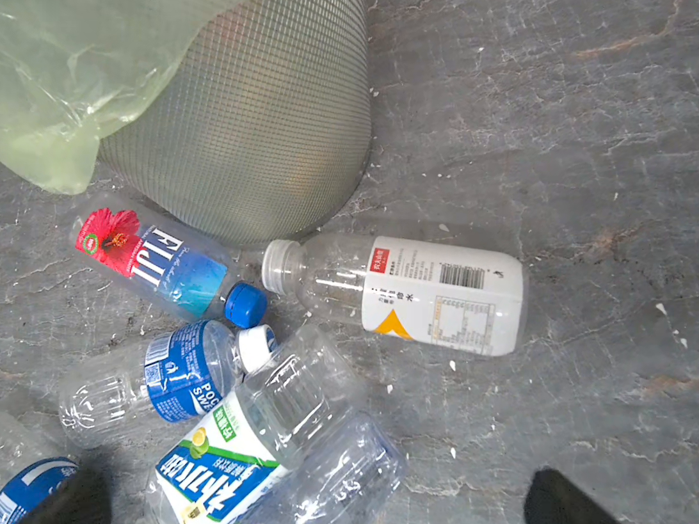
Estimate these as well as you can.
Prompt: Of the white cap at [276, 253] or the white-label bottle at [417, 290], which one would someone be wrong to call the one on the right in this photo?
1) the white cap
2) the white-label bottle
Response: 1

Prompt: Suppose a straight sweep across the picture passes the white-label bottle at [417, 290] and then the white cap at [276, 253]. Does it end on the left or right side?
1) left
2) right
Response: 1

